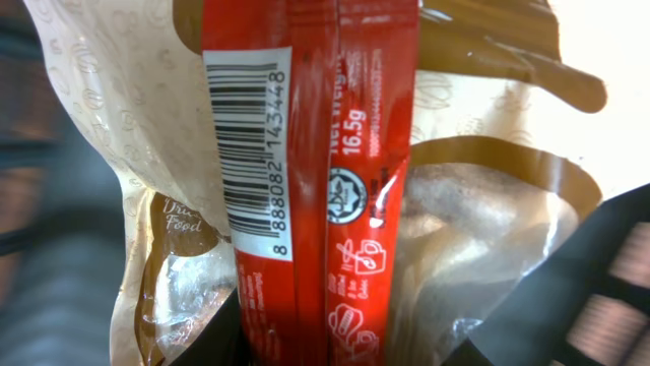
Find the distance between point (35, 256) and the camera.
Approximately 163 millimetres
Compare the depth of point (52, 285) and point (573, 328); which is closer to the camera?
Point (573, 328)
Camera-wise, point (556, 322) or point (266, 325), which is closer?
Point (266, 325)
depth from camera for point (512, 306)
Approximately 160 millimetres
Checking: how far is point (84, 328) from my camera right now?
Approximately 173 millimetres
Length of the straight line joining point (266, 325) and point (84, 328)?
Approximately 168 millimetres
